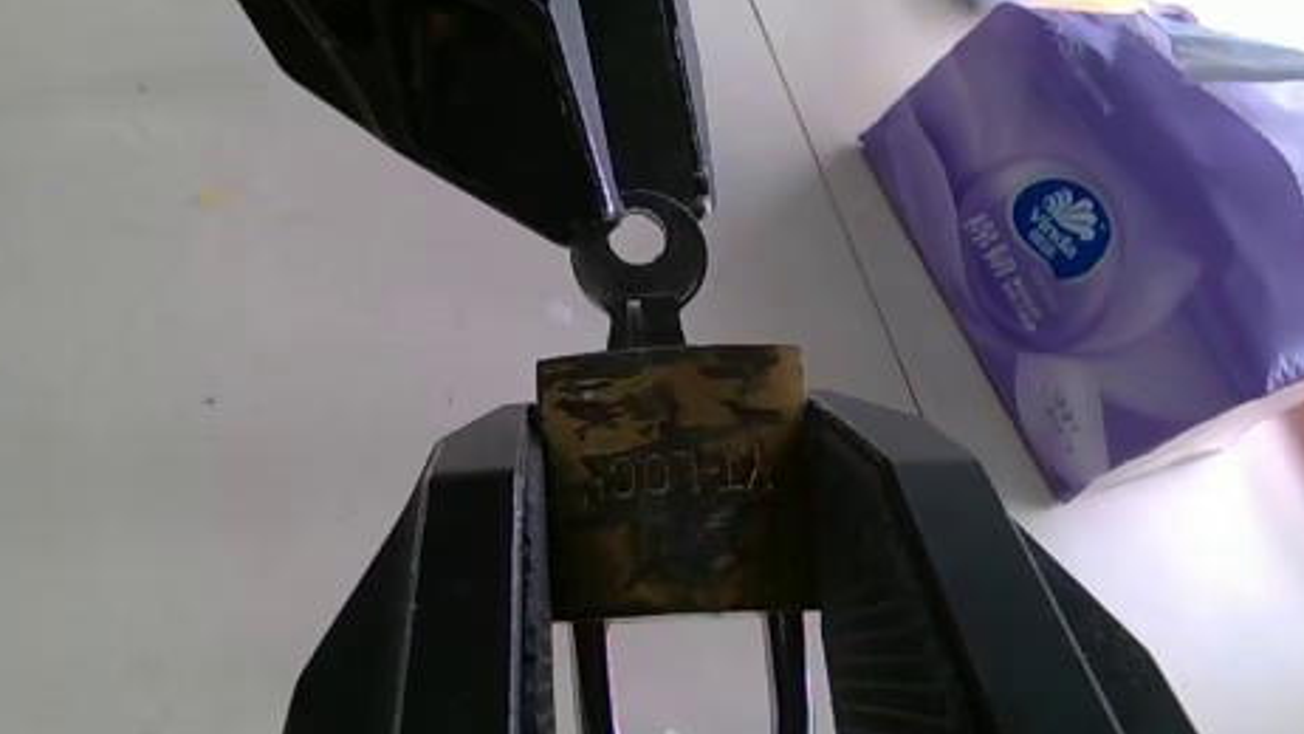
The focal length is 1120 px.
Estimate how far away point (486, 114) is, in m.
0.10
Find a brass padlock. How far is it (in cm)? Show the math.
Position in the image: (678, 475)
Endpoints: (669, 349), (683, 611)
Span in the image = √((683 − 669)² + (611 − 349)²) = 262 px
Physical span ≈ 2.2 cm
Depth = focal length × physical span / span in the image = 1120 × 2.2 / 262 = 9.4 cm
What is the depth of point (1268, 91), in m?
0.25
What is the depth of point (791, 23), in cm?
33.7
